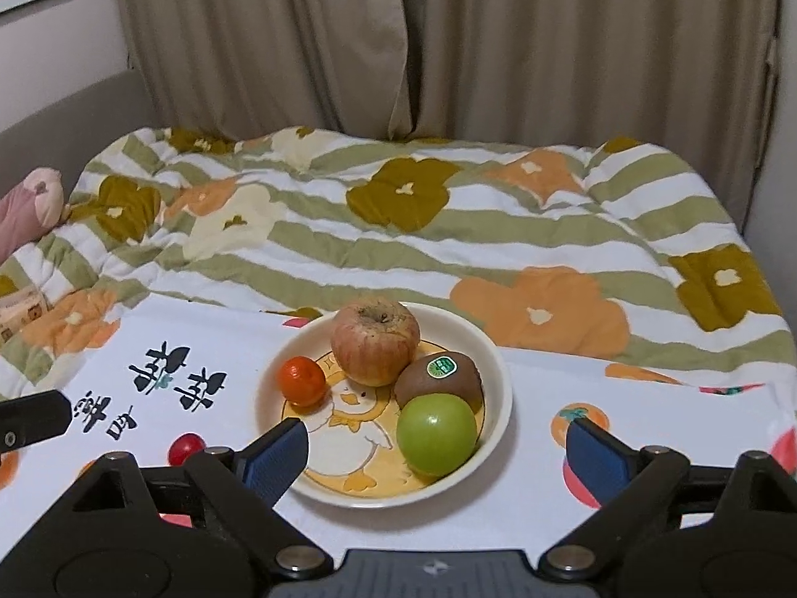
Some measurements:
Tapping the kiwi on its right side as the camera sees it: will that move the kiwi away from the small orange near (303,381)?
no

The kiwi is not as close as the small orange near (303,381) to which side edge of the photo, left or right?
left

